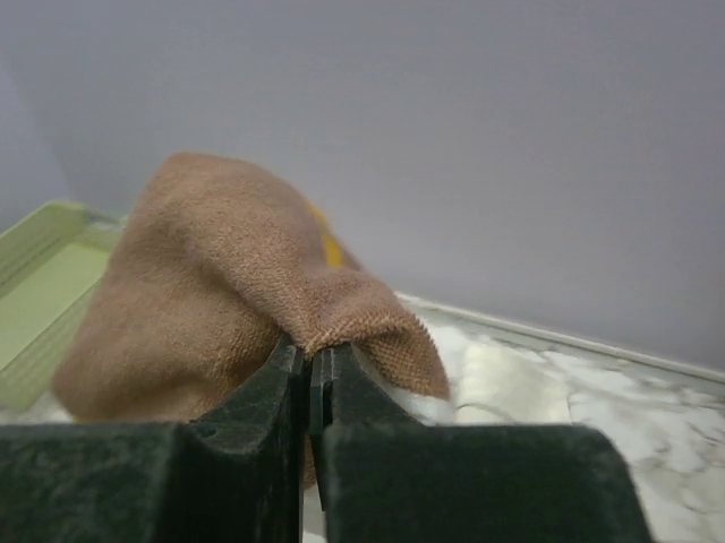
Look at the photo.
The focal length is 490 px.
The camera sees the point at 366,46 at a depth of 48.0 cm.
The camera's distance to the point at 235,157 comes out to 63.9 cm.
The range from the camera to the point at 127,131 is 67.9 cm.
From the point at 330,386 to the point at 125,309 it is 10.2 cm.
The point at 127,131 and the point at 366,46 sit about 39.2 cm from each other.
